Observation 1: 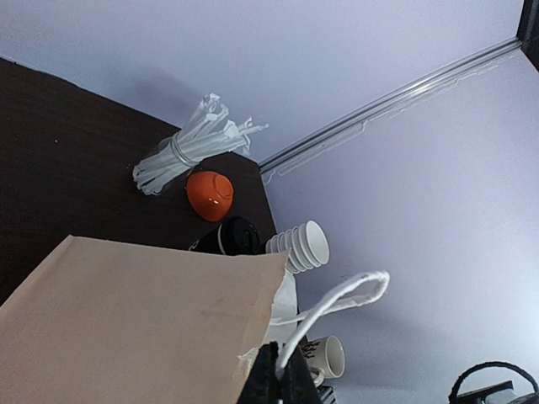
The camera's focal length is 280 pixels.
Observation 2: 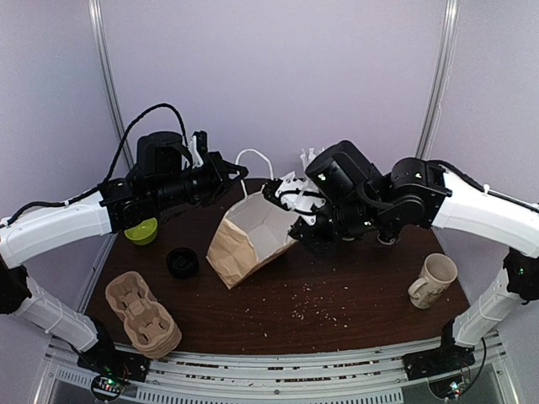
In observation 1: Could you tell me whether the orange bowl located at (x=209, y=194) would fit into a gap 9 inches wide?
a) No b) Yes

b) Yes

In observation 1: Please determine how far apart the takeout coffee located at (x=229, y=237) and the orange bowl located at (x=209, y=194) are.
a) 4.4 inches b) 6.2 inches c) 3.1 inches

b) 6.2 inches

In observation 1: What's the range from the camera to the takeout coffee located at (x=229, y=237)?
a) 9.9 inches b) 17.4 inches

b) 17.4 inches

